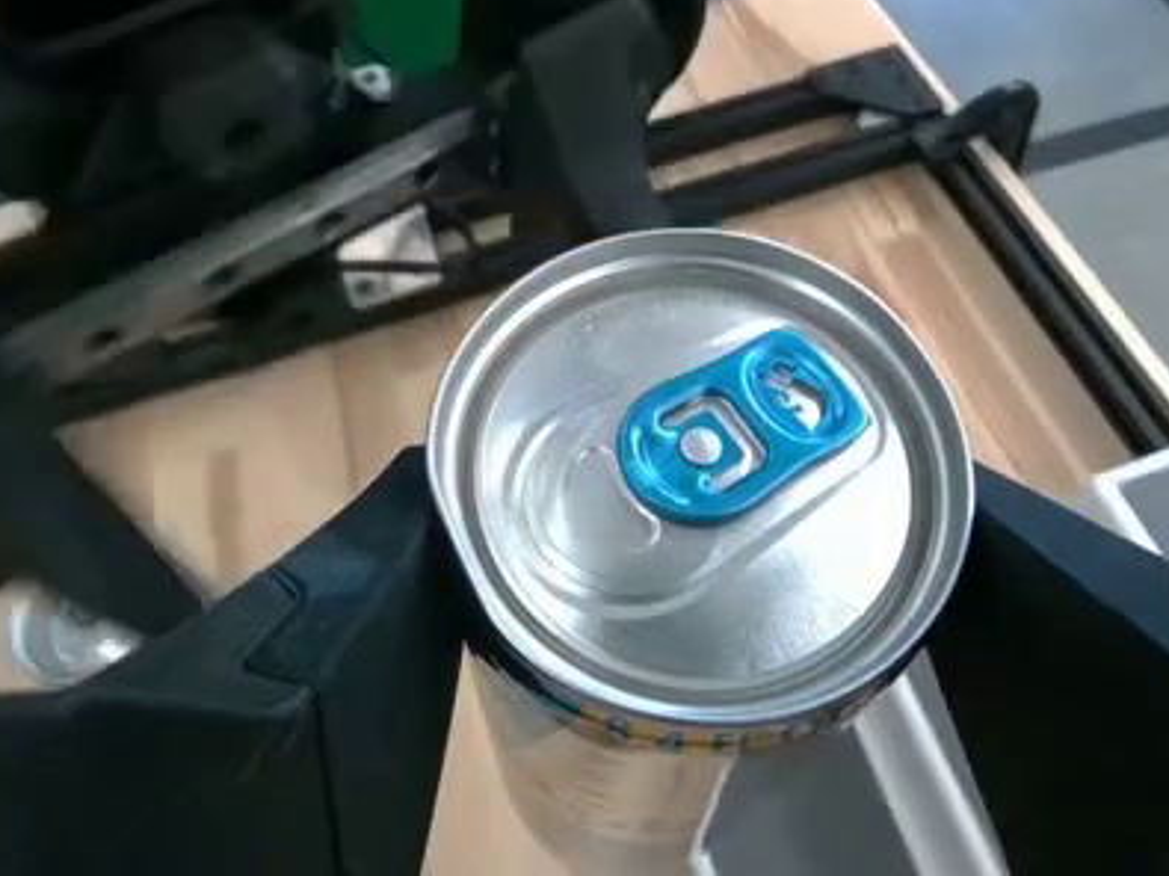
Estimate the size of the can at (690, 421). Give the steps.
Real size ≈ 5.2 cm
Opposite edges: (648, 233), (763, 747)
Size in the image = √((763 - 648)² + (747 - 233)²) = 527 px
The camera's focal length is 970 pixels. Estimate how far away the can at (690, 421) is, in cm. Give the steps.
Distance from the camera = focal length × real size / size in the image = 970 × 5.2 / 527 = 9.6 cm
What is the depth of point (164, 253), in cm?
15.4
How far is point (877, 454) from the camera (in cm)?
9.4
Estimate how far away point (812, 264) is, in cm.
10.5
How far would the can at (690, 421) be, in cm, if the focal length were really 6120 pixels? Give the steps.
Distance from the camera = focal length × real size / size in the image = 6120 × 5.2 / 527 = 60.4 cm
